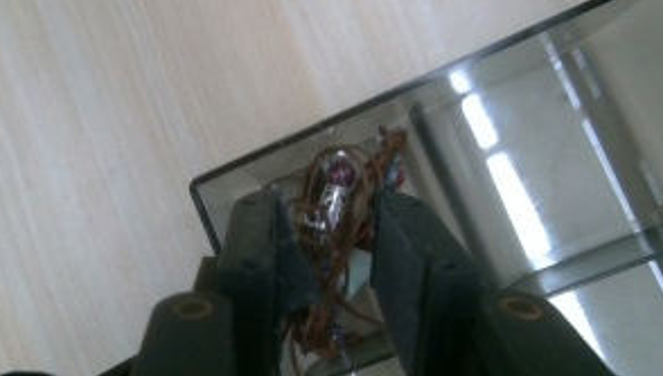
Out of the surface at (454, 343) and the box at (481, 61), which is closer in? The surface at (454, 343)
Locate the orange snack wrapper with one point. I don't see any orange snack wrapper in this image.
How far off is the surface at (59, 30) from the surface at (591, 208)? 0.189m
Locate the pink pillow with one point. I can't tell, because I don't see any pink pillow.
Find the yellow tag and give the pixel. I can't tell, because I don't see any yellow tag.
Can you tell how far the surface at (136, 5) is from the camera? 0.167m
